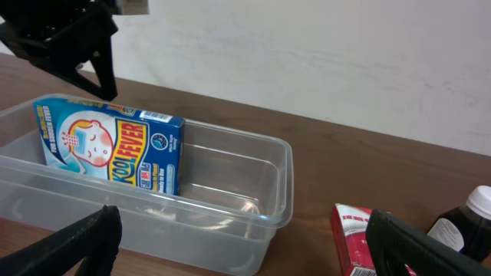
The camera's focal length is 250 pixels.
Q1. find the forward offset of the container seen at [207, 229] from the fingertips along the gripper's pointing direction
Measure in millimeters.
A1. Approximately 92 millimeters.

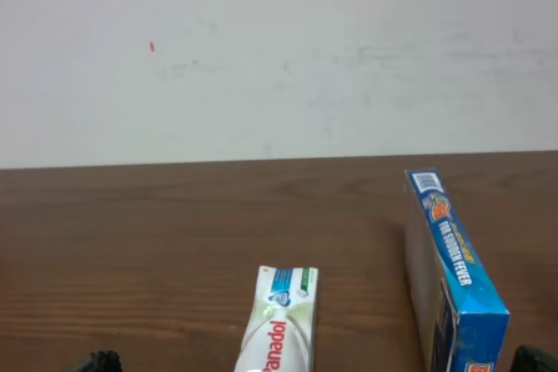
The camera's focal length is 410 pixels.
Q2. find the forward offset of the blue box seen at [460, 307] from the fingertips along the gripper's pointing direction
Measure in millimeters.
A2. Approximately 89 millimeters.

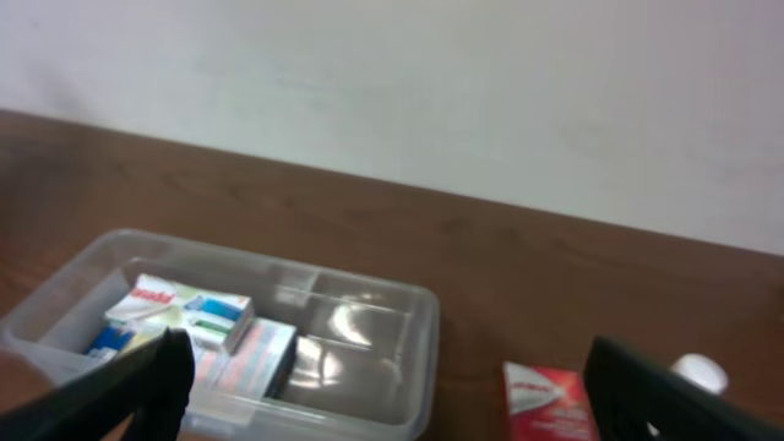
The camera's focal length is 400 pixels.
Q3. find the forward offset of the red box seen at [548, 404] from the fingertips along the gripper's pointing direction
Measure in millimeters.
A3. Approximately 179 millimeters.

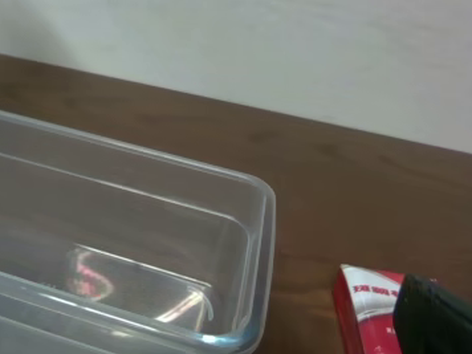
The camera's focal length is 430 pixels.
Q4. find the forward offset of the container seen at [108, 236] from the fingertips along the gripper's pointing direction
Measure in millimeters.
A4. Approximately 214 millimeters.

